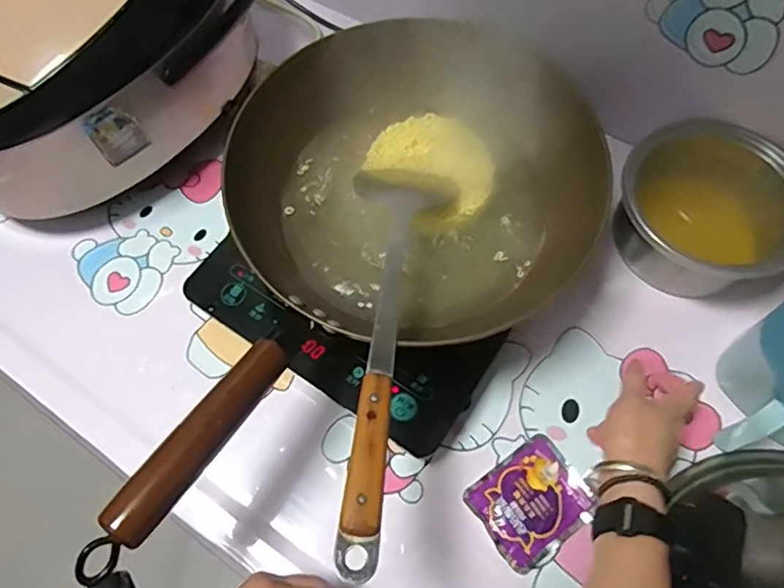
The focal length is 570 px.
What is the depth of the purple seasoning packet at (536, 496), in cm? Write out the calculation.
Edge pixels: (495, 548), (581, 479)
Physical span ≈ 9.2 cm
Span in the image = √((581 − 495)² + (548 − 479)²) = 110 px
Depth = focal length × physical span ÷ span in the image = 570 × 9.2 ÷ 110 = 47.7 cm
